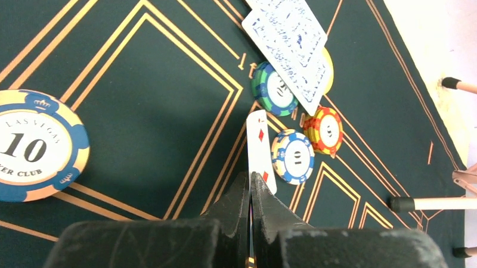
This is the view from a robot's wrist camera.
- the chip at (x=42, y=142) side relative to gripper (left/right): left
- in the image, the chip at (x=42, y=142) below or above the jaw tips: above
